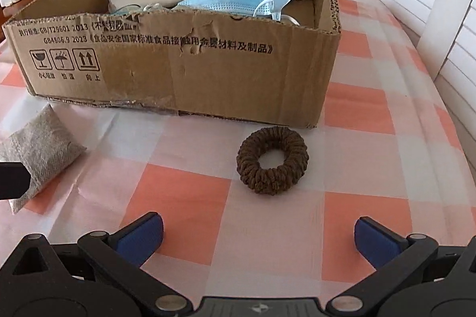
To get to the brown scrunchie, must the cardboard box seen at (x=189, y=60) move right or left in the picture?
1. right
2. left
1
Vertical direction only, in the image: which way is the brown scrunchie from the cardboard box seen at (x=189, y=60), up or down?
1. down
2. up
1
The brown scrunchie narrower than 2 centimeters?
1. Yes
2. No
2
